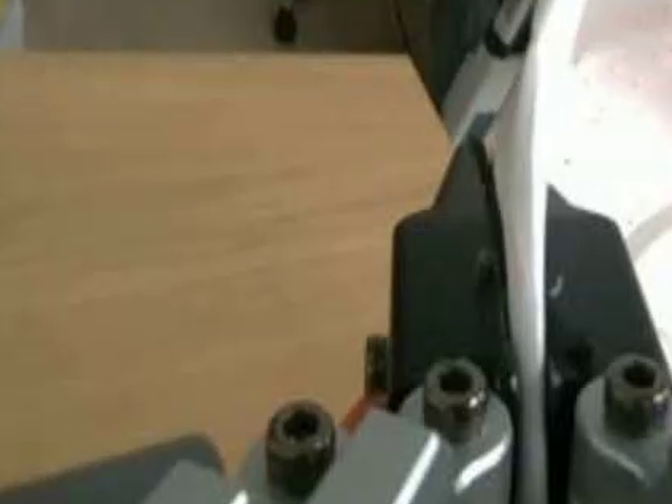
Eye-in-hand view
Q1. How much distance separates the camera from the spot at (223, 444)?
A1. Maybe 511 mm.

Q2. Compute the depth of the spot at (444, 21) in camera coordinates.
A2. The depth is 1769 mm.

Q3. Report the point-to-point distance between the spot at (593, 167) and the spot at (88, 356).
A3. The distance is about 385 mm.

Q4. Check which of the spot at (612, 325) and the spot at (593, 167) is farther from the camera.
A4. The spot at (593, 167) is deeper.

